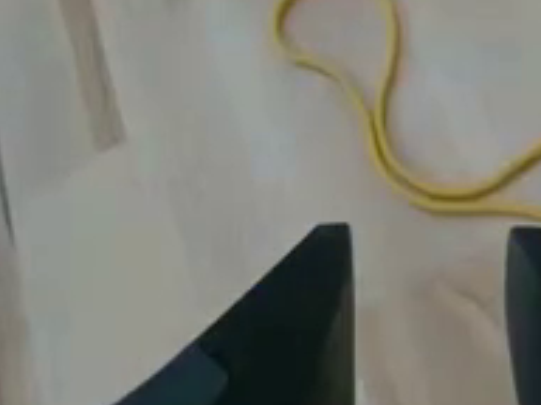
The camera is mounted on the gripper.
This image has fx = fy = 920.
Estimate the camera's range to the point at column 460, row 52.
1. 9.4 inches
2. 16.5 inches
1.
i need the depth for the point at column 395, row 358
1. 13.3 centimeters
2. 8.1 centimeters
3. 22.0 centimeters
3.
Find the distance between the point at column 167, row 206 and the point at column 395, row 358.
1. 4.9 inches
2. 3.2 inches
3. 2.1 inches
2.
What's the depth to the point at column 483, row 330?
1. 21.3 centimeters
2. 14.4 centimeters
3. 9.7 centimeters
1.
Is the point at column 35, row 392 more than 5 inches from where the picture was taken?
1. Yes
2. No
1.
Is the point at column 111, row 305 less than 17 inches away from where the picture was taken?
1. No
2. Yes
2.
